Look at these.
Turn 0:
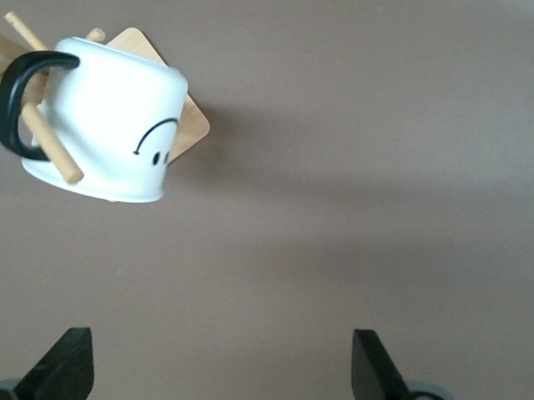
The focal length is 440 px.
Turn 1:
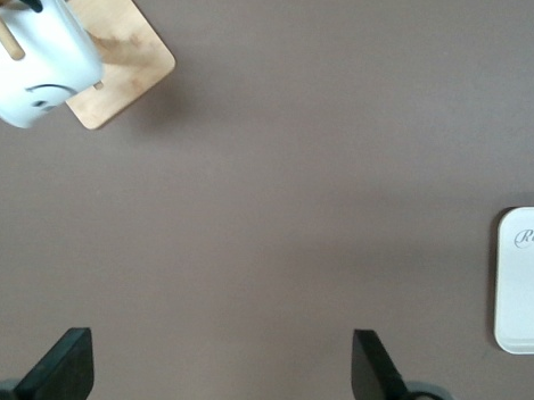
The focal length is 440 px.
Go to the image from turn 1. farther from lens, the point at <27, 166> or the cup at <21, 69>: the point at <27, 166>
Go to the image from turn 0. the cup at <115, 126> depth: 264 mm
